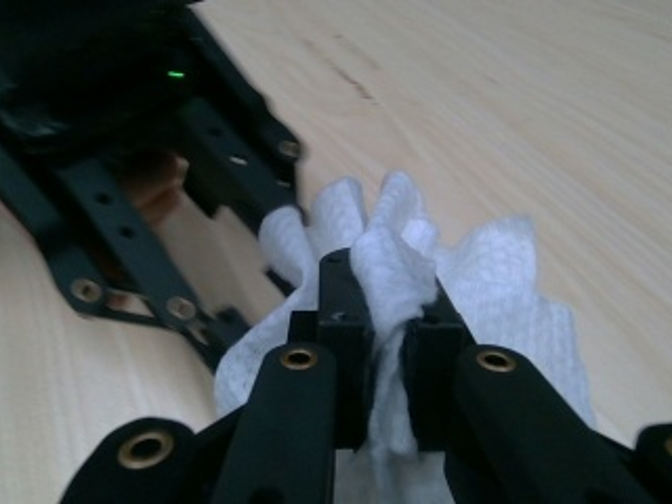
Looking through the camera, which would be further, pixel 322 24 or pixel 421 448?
pixel 322 24

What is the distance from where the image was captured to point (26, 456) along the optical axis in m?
0.160

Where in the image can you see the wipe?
(511,276)

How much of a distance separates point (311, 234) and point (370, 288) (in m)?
0.040

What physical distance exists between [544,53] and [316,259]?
29.7 centimetres

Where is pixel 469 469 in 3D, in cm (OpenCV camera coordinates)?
(1.9, 3.1, 6.6)

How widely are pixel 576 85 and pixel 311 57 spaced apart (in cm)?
18.0

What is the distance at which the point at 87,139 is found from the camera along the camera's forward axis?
11.6 centimetres

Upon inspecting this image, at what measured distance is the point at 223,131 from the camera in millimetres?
132

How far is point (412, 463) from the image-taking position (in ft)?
0.263

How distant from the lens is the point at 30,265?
21.3 centimetres

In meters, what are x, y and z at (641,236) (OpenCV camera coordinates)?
(0.146, -0.008, 0.220)

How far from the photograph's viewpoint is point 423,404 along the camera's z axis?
76mm

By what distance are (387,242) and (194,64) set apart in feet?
0.273

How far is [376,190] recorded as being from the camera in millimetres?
242

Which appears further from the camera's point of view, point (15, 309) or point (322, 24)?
point (322, 24)

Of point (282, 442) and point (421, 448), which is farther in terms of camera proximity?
point (421, 448)

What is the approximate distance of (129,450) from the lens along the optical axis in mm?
53
